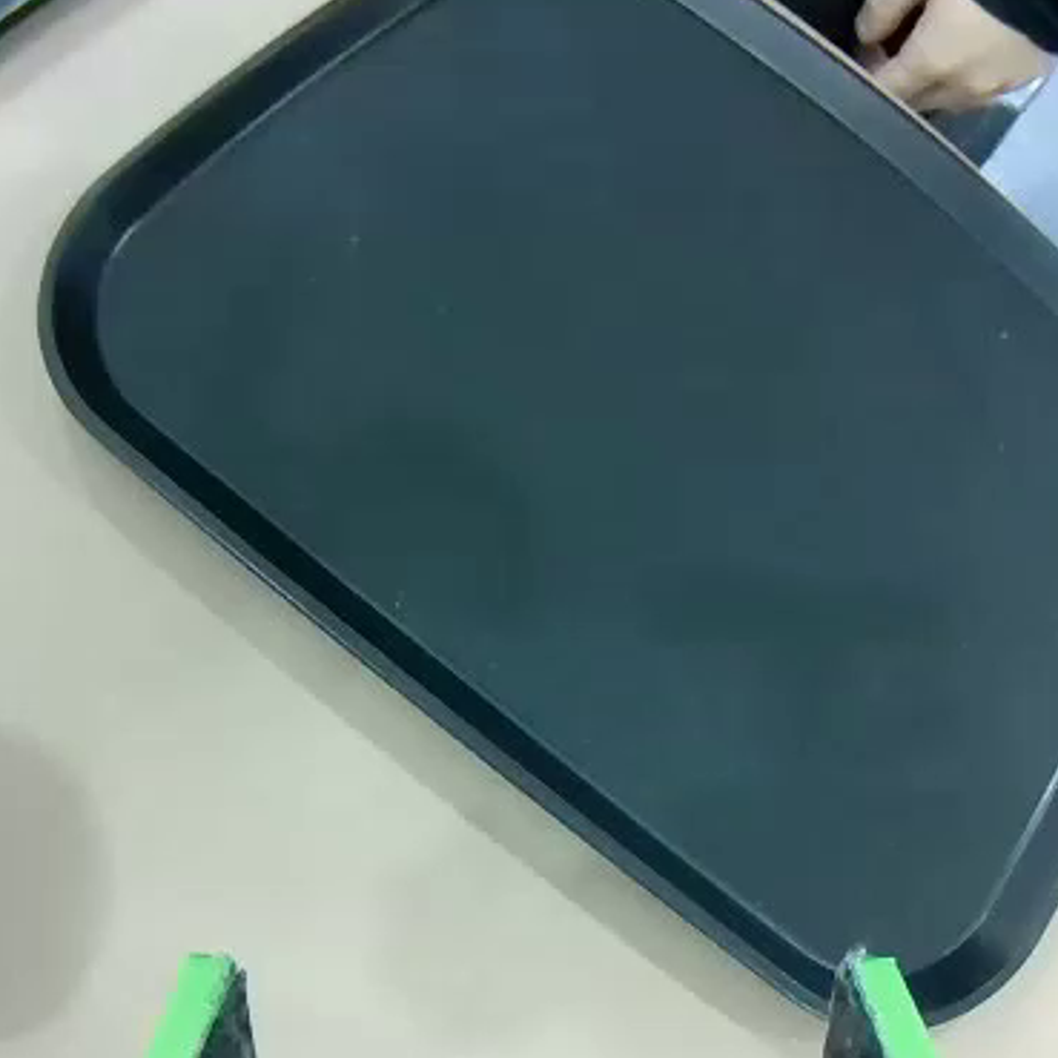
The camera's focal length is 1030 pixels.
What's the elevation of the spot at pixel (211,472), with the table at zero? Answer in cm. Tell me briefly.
It's 0.0cm up.
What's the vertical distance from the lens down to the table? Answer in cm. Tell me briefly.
The camera is at 26.3cm.
